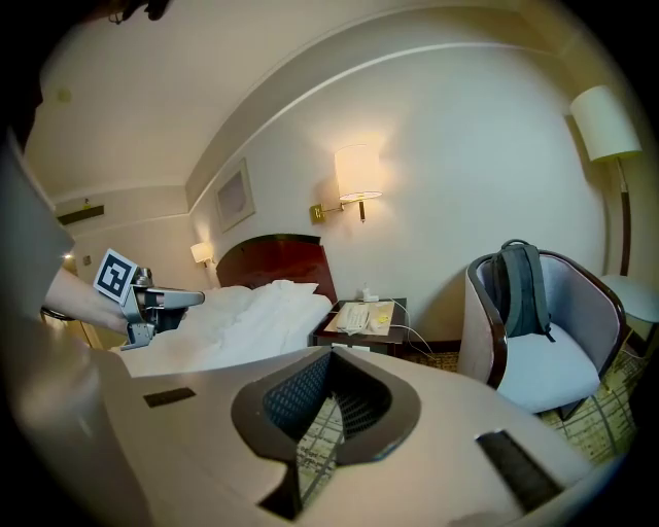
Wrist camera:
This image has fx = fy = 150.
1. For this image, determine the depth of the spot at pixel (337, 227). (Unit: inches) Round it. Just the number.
42
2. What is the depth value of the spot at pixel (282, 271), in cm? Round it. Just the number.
141
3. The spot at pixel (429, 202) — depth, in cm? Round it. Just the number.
77
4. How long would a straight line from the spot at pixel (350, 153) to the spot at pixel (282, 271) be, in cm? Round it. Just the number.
110
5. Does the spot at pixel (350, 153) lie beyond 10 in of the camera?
Yes.
